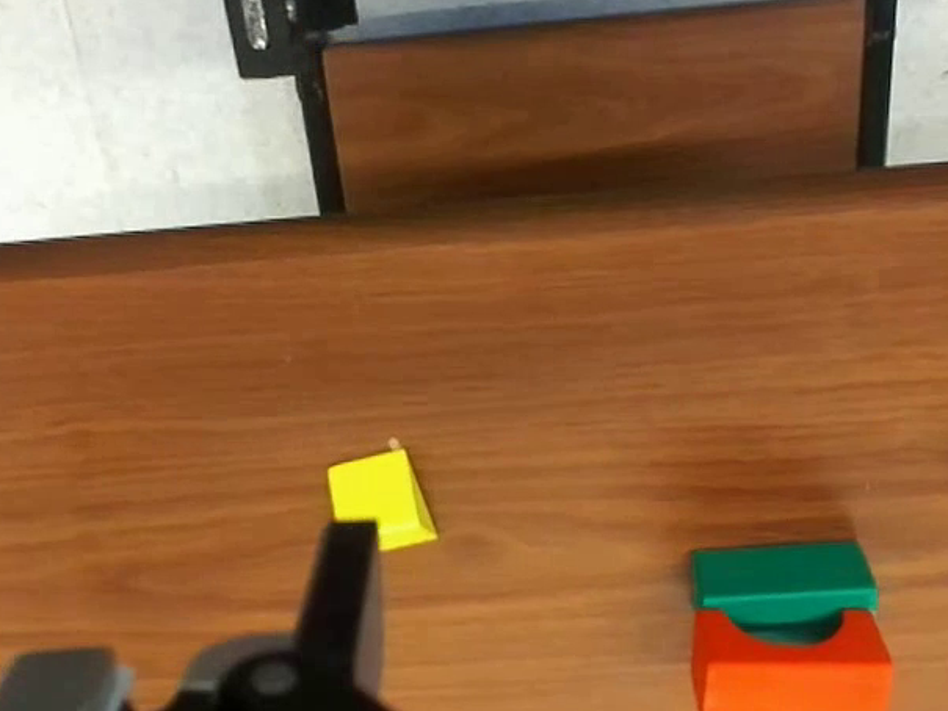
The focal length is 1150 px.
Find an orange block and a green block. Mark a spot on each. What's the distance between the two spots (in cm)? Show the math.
Orange block: at (785, 689), depth ≈ 38.0 cm
Green block: at (792, 583), depth ≈ 40.3 cm
Difference across the image ≈ 3.3 cm
Depth difference = 40.3 - 38.0 = 2.3 cm
Distance = sqrt(difference across the image^2 + depth difference^2) = sqrt(3.3^2 + 2.3^2) = 4.0 cm
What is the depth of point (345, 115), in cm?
102.0
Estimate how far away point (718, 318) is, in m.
0.38
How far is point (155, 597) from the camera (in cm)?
44.2
